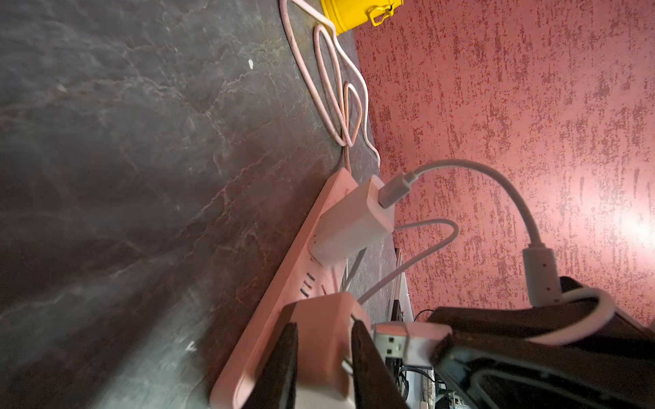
Range to the spot at x=56, y=138, in m? Just the number. Answer: 0.079
Is the spot at x=379, y=135 less than 0.4 m from the camera? Answer: Nope.
Find the distance between the spot at x=145, y=123 and the camera. Measure in m. Just the number. Answer: 0.105
How much more distant than the spot at x=367, y=384 is the spot at x=214, y=24, in m? Just the number. Answer: 0.088
distance camera the spot at x=394, y=64
Measure in m. Just the number. Answer: 0.606
depth from camera for the spot at x=60, y=356
Measure in m. Just the number. Answer: 0.073
